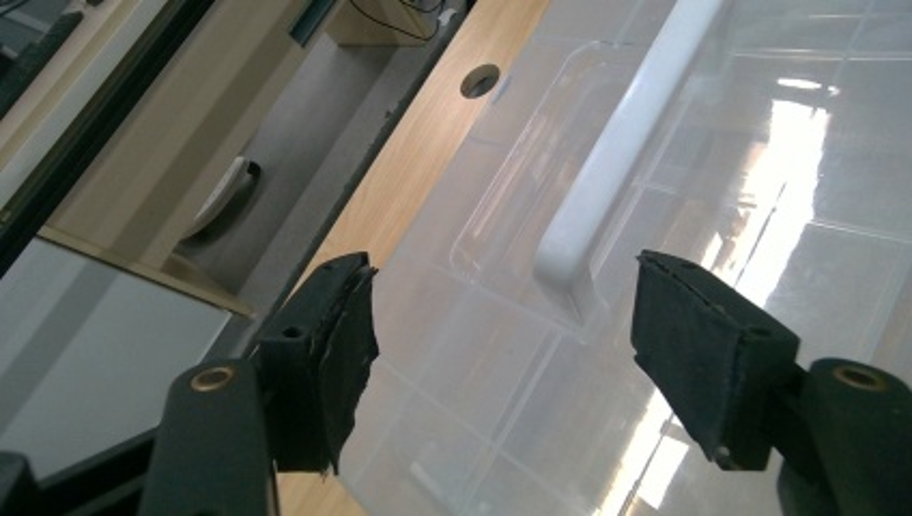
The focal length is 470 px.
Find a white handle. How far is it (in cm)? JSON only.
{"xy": [568, 241], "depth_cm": 12.3}
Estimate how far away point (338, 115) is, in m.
1.795
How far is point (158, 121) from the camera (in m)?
1.197
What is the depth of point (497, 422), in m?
0.294
